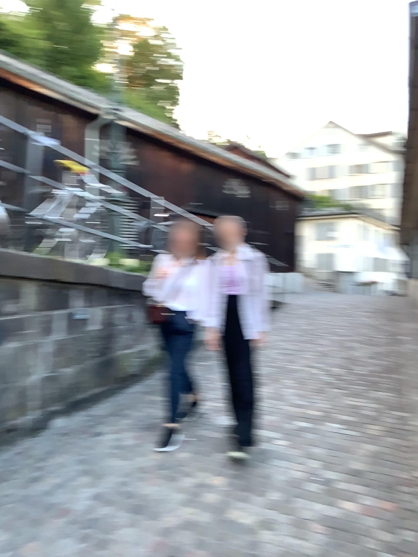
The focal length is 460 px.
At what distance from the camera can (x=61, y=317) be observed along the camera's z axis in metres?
3.82

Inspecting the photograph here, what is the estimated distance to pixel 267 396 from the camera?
453cm

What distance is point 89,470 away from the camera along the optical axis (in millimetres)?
3008

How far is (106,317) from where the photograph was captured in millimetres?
4473

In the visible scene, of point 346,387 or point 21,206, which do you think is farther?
point 346,387

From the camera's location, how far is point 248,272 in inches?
135

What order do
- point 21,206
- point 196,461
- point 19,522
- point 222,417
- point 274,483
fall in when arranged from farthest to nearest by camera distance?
point 222,417, point 21,206, point 196,461, point 274,483, point 19,522

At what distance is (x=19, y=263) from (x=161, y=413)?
5.72ft

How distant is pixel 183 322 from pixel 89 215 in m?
1.81

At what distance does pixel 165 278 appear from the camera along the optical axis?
3.63m

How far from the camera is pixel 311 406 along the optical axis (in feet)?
13.9

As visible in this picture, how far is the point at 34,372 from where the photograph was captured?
356 centimetres

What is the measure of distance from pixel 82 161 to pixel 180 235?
1.43m

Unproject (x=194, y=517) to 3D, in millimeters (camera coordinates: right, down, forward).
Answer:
(-78, 1334, 2514)

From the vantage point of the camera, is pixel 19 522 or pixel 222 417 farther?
pixel 222 417

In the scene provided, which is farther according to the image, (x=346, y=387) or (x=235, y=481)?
(x=346, y=387)

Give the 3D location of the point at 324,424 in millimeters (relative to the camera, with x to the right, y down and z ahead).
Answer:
(961, 1256, 3824)

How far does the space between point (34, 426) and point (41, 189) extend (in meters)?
1.89

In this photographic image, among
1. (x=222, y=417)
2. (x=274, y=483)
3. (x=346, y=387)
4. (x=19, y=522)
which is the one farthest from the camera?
(x=346, y=387)

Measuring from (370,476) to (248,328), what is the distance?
1.25 m

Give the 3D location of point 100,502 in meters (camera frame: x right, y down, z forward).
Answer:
(-0.62, 1.32, 2.65)

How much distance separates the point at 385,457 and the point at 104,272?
9.05ft

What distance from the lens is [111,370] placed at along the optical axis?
457cm
